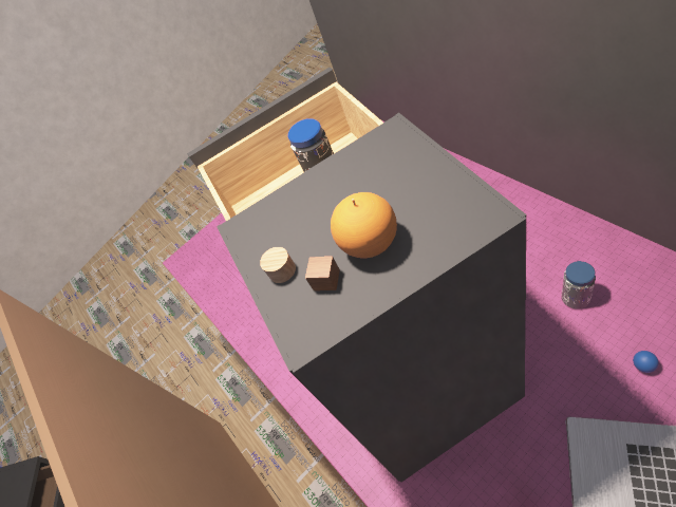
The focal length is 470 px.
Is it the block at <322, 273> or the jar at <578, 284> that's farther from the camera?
the jar

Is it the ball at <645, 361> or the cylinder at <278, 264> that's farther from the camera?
the ball

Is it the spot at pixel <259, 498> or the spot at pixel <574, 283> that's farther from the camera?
the spot at pixel <259, 498>

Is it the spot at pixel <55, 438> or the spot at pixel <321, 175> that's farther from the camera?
the spot at pixel <55, 438>

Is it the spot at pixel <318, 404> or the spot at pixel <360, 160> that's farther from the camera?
the spot at pixel <318, 404>

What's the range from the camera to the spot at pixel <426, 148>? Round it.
approximately 64 cm

